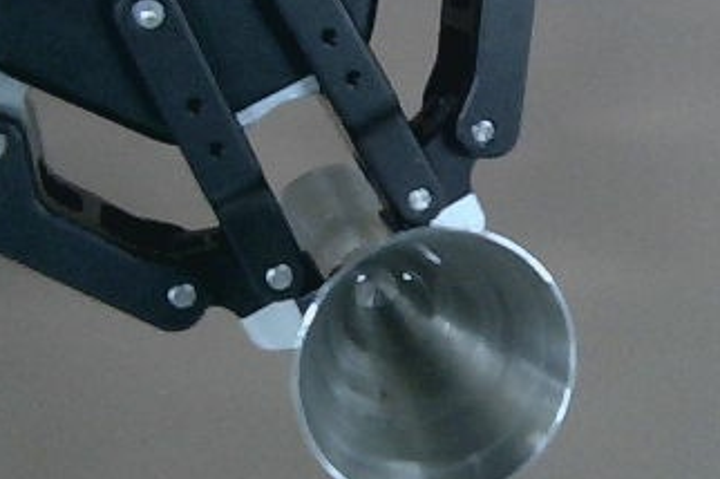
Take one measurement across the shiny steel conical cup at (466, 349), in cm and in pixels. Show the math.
Physical size ≈ 4.9 cm
Edge pixels: (304, 431), (562, 302)
Apparent size = √((562 − 304)² + (431 − 302)²) = 288 px
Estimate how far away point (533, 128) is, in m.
0.41
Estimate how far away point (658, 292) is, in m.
0.40
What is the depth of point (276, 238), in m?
0.21
